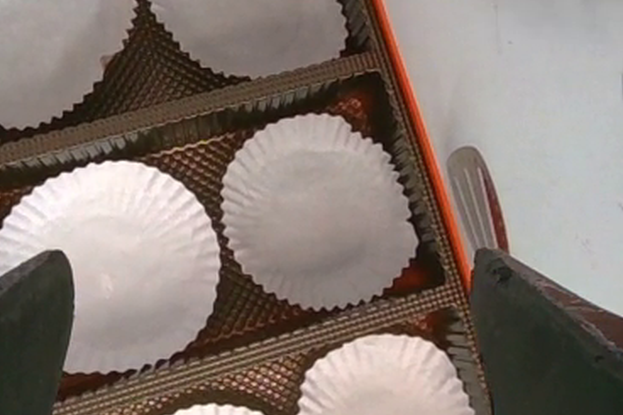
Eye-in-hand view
Query: Does the width of the cups exceed 10 centimetres? True or false?
Result: false
Query: I want to know how far the cups is from the camera.
Result: 31.6 centimetres
